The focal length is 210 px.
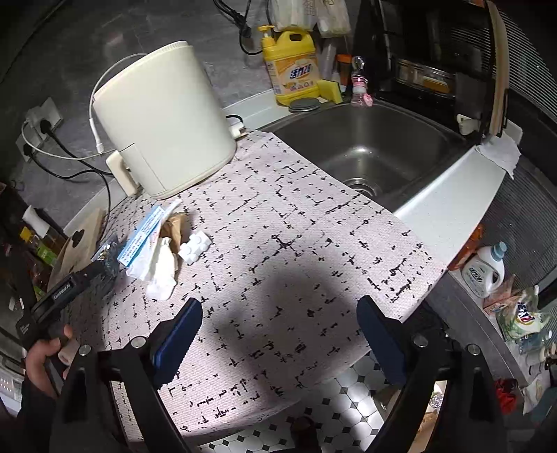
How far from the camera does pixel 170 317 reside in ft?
0.72

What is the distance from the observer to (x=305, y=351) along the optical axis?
169 mm

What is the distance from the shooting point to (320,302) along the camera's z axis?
0.19 meters

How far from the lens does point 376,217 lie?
0.734 feet

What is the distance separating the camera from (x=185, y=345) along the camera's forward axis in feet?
0.29

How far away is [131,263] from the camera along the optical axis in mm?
251

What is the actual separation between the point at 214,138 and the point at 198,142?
1.19 inches

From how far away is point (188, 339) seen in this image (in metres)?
0.09

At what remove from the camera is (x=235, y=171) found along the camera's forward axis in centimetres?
35.3

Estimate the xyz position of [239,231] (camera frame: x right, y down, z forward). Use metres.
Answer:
(-0.050, -0.010, 0.271)

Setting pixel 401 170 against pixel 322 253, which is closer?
pixel 322 253

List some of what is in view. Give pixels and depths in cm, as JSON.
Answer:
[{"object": "yellow detergent bottle", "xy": [291, 73], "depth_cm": 42.8}, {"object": "steel sink", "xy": [376, 150], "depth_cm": 50.3}]

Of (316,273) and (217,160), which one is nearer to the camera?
(316,273)

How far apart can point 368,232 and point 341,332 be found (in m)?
0.11

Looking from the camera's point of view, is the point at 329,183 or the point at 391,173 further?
the point at 391,173

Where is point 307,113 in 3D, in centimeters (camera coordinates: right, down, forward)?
(7.0, -30.2, 45.1)

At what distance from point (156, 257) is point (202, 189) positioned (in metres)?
0.16

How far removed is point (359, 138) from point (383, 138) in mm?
69
